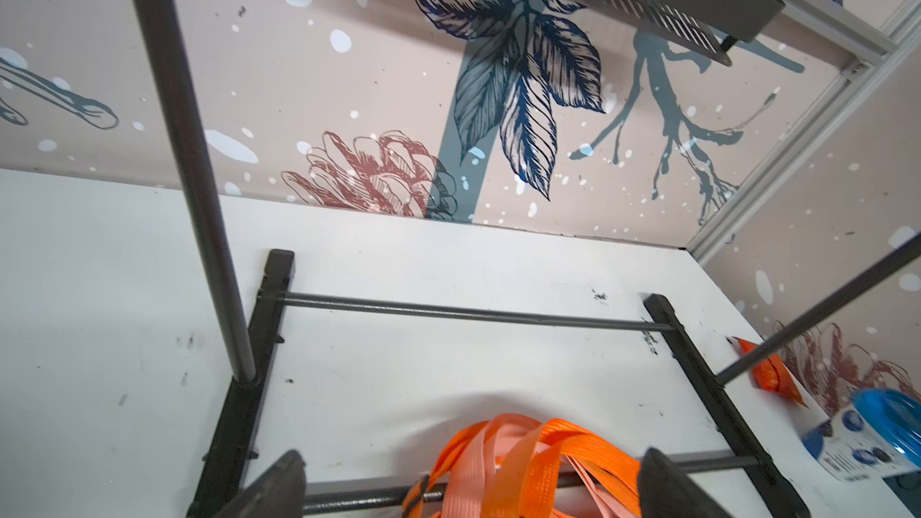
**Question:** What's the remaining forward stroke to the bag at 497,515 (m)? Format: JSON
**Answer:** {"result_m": 0.062}

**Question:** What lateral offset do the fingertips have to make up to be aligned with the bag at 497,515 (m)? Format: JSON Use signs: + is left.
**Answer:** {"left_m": -0.017}

